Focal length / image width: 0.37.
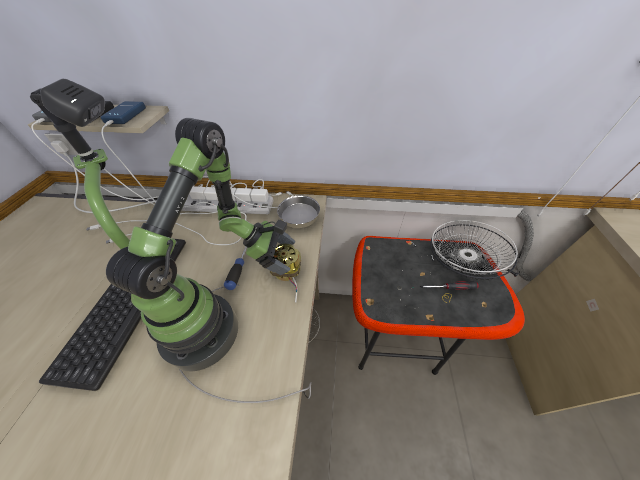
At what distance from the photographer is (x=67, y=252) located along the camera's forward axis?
827 millimetres

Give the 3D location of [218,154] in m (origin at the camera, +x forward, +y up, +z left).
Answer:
(0.479, 0.162, 0.192)

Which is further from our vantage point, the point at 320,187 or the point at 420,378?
the point at 420,378

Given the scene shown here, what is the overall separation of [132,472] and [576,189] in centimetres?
147.2

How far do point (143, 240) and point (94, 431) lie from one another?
17.34 inches

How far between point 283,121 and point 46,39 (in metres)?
0.694

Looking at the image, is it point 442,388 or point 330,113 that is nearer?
point 330,113

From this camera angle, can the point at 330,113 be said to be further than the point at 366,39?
Yes

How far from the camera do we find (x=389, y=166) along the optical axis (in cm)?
91.0

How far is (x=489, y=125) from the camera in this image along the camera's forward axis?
0.771 metres

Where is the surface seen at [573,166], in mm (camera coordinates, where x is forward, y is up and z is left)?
(840, 245, -844)

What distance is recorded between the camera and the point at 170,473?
0.469 m

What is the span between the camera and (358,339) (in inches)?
56.39

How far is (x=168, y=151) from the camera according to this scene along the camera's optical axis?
0.958m

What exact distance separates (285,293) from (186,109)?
2.242ft

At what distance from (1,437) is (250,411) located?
1.635 ft

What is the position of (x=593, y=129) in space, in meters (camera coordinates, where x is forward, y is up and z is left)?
(0.750, 0.328, -0.812)

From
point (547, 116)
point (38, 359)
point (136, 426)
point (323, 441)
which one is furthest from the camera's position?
point (323, 441)

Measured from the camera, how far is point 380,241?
1057mm

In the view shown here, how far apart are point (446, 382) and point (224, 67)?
63.97 inches

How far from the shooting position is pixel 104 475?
0.469m

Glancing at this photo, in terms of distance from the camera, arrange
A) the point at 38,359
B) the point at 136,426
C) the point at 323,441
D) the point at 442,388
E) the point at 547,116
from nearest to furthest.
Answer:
the point at 136,426, the point at 38,359, the point at 547,116, the point at 323,441, the point at 442,388

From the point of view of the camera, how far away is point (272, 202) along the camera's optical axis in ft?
3.149
